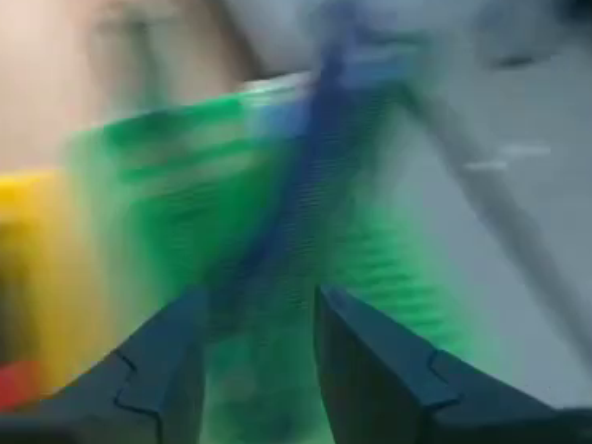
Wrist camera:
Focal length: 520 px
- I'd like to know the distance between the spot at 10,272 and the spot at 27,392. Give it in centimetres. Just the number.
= 4.2
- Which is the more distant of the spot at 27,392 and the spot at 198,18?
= spot at 198,18
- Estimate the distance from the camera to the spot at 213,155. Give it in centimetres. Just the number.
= 21.4
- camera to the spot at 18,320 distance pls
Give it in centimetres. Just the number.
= 16.4
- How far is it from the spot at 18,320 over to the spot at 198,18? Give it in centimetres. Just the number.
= 21.9
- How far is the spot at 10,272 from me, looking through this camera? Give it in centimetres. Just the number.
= 17.0
